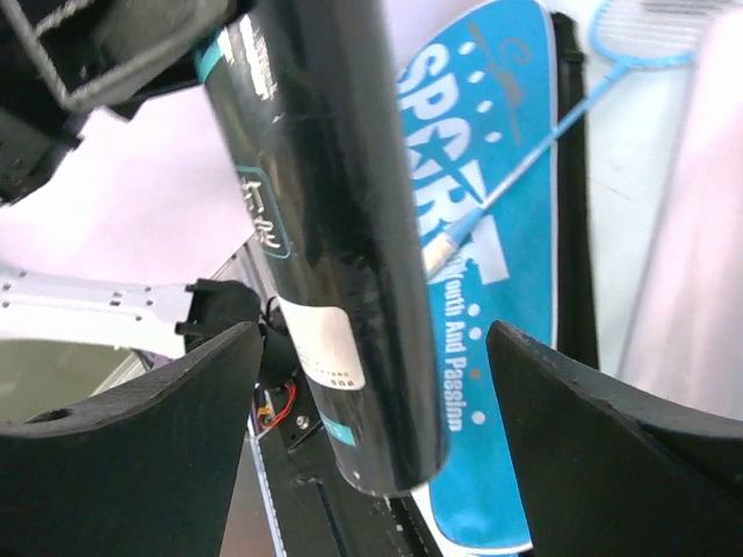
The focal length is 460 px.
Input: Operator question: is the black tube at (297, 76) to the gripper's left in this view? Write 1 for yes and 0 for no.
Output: 1
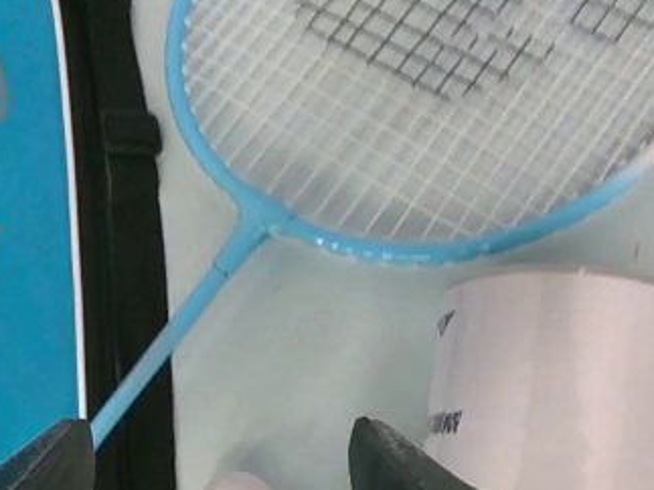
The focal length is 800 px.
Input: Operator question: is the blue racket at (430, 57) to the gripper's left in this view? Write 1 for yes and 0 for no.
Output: 0
